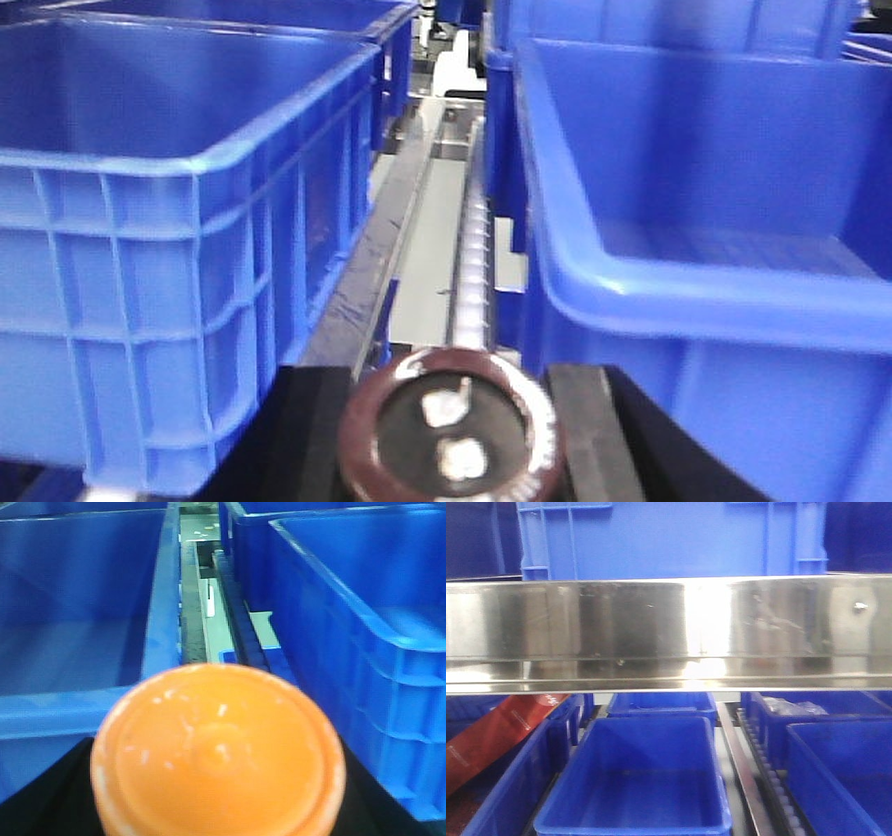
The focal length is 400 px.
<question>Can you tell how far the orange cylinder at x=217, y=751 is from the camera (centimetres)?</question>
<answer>8.1 cm</answer>
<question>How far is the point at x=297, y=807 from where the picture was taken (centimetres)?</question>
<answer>7.5 cm</answer>
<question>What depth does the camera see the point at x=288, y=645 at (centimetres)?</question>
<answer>54.2 cm</answer>
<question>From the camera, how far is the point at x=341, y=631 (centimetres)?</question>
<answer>34.4 cm</answer>
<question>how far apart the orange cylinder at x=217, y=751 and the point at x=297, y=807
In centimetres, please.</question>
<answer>1.8 cm</answer>
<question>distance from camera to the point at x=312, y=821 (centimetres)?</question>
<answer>7.3 cm</answer>
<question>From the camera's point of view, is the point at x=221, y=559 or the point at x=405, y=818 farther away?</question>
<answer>the point at x=221, y=559</answer>
